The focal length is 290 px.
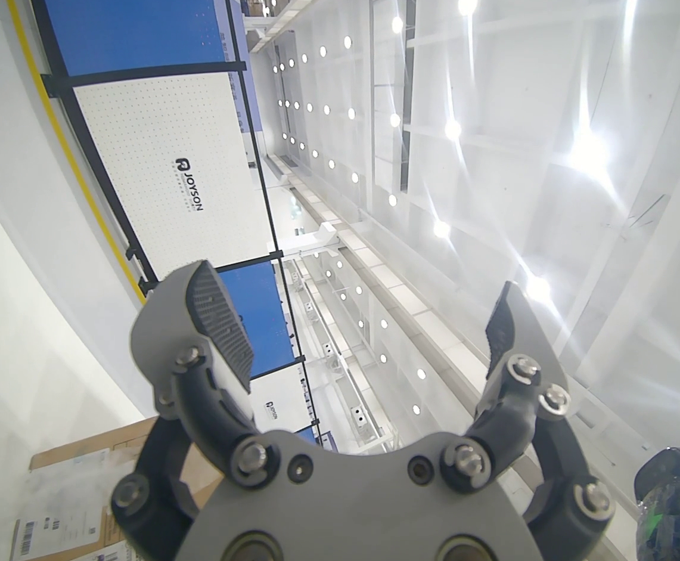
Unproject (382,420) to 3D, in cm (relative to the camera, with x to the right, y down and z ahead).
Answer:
(96.6, 313.1, 643.2)

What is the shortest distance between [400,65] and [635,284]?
4936 millimetres

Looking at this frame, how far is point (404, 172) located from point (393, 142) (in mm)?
644

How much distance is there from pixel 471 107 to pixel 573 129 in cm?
149.3

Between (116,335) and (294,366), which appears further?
(294,366)

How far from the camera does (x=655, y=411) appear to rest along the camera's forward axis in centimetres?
315.2

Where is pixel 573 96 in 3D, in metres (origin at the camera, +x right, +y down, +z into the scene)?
(2.645, -2.089, 2.840)

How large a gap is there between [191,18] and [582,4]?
12.223ft

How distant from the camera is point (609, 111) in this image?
2.649m

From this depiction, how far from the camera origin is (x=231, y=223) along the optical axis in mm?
2354

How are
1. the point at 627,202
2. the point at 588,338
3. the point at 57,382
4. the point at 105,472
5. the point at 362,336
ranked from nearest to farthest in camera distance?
the point at 105,472
the point at 57,382
the point at 627,202
the point at 588,338
the point at 362,336

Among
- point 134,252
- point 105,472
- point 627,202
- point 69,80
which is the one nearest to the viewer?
point 105,472

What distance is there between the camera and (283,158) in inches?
383.10

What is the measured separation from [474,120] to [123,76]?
4.215 metres

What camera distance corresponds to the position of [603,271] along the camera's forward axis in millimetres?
3376

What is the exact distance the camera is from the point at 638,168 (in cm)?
262.0

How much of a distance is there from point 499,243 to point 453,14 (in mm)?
3395

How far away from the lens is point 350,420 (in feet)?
21.203

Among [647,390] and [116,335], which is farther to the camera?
[647,390]

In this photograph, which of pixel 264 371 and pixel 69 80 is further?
pixel 264 371

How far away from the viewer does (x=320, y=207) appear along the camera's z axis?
8592 millimetres

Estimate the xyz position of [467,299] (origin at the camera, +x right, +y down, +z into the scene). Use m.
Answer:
(2.305, 0.346, 5.035)

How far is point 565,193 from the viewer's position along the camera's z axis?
3.396m
